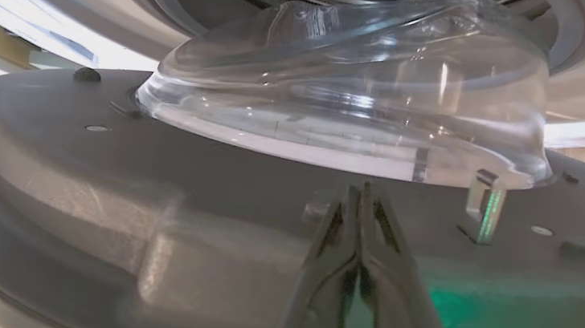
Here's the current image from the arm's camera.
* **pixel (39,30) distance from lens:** 40.2 cm.
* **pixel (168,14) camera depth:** 28.4 cm.
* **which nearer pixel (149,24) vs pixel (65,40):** Pixel (149,24).
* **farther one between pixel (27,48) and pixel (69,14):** Pixel (27,48).
